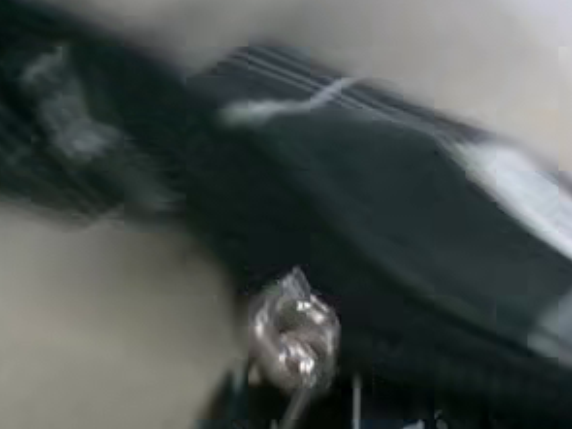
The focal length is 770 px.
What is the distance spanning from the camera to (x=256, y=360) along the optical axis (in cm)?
7.9

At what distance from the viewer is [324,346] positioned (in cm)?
7.4

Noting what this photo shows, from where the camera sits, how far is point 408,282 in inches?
2.86

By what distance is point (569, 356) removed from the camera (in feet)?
0.213

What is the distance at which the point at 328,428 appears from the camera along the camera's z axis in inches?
2.61

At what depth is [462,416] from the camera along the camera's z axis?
6.7 centimetres
